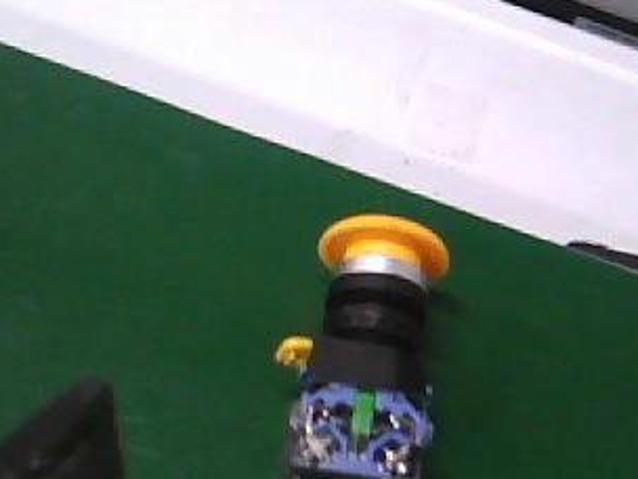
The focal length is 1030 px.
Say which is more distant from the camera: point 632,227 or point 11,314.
point 632,227
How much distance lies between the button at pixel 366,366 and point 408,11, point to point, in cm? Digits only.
25.5
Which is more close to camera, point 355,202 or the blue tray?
not in this picture
